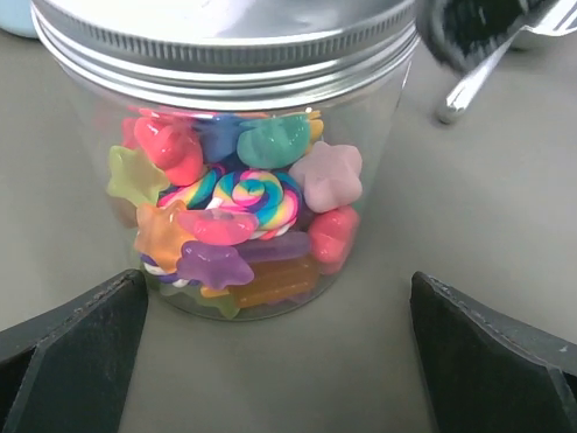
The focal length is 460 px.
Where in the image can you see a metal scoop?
(478, 78)

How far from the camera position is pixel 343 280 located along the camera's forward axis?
0.505 feet

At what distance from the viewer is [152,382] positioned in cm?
13.2

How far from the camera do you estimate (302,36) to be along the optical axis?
0.075m

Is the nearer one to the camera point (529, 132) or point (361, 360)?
point (361, 360)

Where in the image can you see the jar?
[233, 236]

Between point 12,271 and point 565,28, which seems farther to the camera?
point 565,28

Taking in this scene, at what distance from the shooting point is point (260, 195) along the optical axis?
4.09 inches

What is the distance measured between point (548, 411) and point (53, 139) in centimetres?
18.7

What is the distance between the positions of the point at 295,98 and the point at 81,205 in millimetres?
113

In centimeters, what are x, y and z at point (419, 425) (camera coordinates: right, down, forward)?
(3.7, 5.9, 12.9)

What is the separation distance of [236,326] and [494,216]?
10.2 cm

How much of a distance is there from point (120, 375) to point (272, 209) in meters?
0.063

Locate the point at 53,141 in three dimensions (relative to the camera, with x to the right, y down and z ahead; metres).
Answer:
(-0.096, -0.030, 0.182)

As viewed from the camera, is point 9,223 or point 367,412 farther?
point 9,223

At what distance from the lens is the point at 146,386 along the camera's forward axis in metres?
0.131

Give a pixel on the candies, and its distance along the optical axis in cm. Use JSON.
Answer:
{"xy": [245, 195], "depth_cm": 10.3}

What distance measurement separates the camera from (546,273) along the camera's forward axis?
15.7 cm

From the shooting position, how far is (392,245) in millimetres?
162

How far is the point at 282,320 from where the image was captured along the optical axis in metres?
0.145
